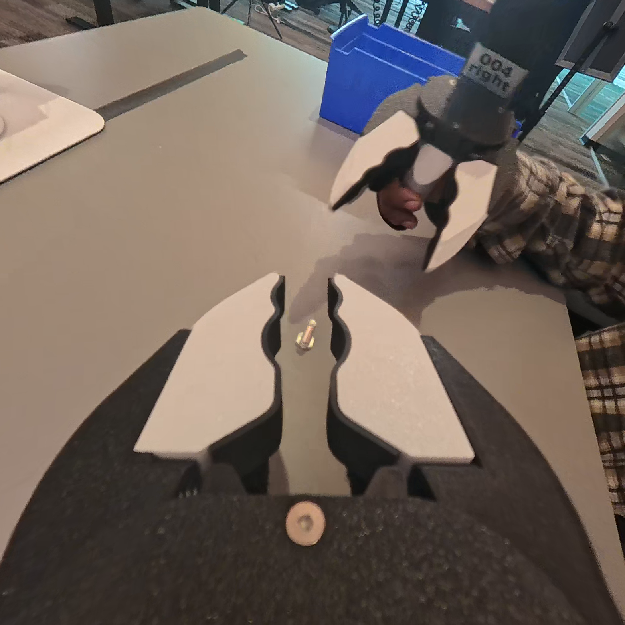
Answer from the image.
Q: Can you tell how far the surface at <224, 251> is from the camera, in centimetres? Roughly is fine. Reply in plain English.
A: The surface at <224, 251> sits 30cm from the camera.
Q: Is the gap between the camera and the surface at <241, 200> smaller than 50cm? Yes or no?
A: Yes.
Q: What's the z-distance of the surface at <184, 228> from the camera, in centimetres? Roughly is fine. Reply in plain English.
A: The surface at <184, 228> is at a depth of 30cm.
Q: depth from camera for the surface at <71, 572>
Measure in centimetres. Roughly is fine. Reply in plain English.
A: Looking through the camera, the surface at <71, 572> is about 4cm away.
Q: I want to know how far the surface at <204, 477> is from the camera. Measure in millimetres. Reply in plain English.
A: The camera sees the surface at <204, 477> at a depth of 59mm.
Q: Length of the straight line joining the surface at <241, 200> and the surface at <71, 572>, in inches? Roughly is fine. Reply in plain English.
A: distance from the surface at <241, 200> to the surface at <71, 572> is roughly 13in
